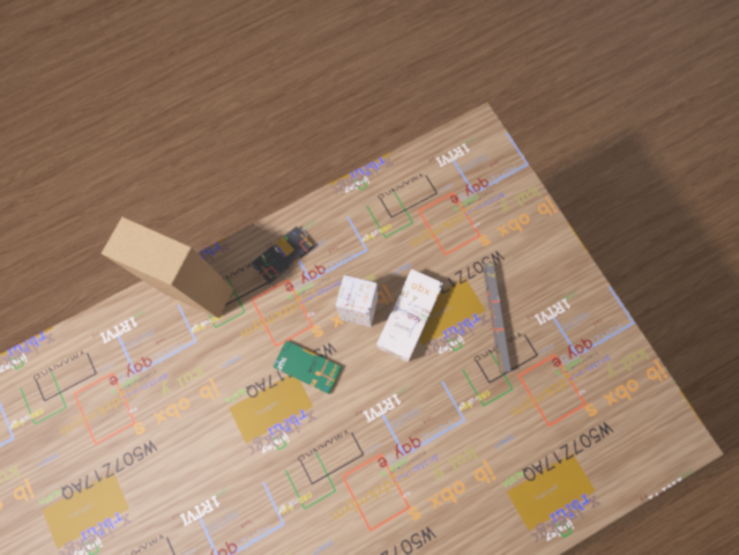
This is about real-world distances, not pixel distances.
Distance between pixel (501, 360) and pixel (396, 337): 141 millimetres
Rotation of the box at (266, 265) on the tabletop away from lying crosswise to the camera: 41 degrees
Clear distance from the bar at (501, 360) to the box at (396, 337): 63 millimetres
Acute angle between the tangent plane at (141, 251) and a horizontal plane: 0 degrees
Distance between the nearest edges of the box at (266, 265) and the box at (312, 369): 84 millimetres
